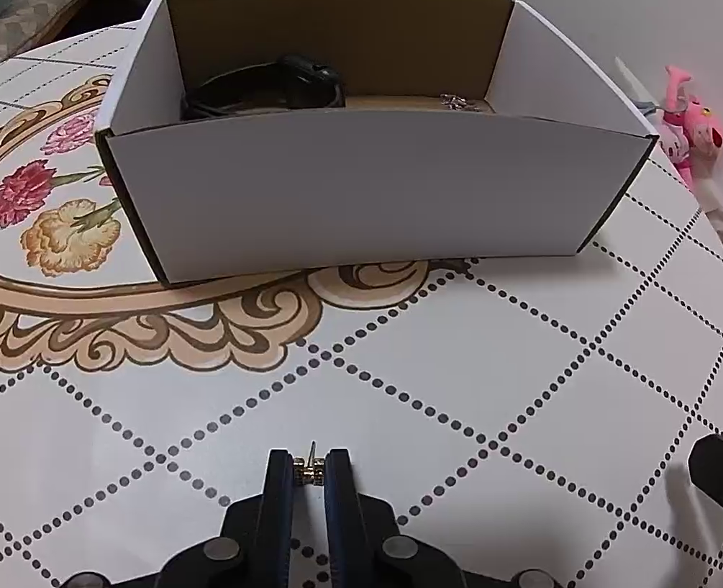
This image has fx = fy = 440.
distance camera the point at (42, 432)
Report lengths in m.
0.117
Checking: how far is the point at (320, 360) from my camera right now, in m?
0.145
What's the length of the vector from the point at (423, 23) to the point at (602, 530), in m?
0.236
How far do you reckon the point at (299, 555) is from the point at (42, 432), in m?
0.098
